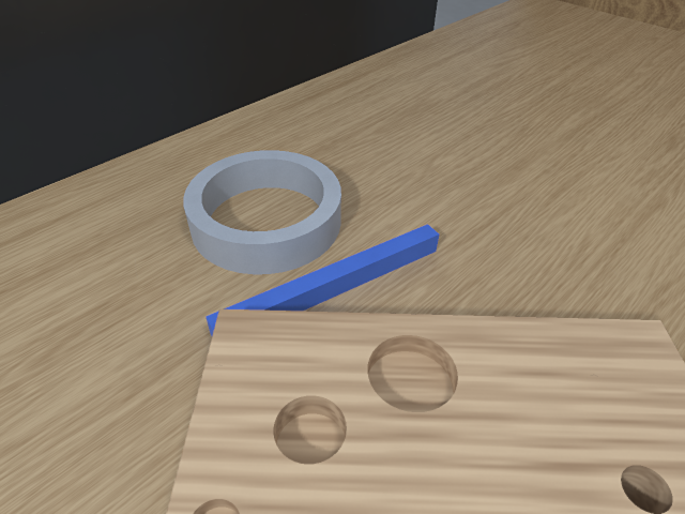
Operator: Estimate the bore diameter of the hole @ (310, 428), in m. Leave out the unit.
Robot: 0.028
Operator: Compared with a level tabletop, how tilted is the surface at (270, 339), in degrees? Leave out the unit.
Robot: 0
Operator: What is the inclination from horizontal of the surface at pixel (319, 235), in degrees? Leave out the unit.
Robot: 90
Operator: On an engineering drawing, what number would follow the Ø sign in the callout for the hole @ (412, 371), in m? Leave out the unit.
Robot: 0.038
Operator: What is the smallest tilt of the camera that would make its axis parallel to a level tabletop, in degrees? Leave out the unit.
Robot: 44
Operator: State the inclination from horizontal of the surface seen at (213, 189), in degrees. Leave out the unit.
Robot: 90
